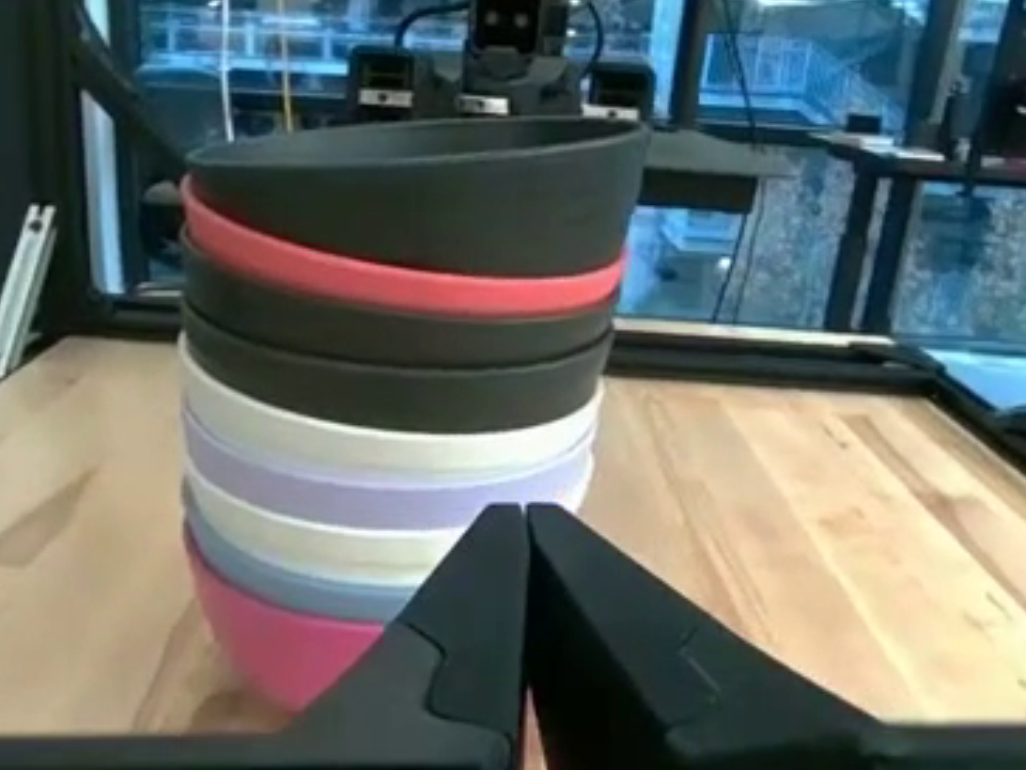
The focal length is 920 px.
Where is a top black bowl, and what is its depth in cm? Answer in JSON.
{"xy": [494, 198], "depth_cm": 24.1}
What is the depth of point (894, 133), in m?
2.662
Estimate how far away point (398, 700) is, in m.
0.061
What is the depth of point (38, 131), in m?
0.724
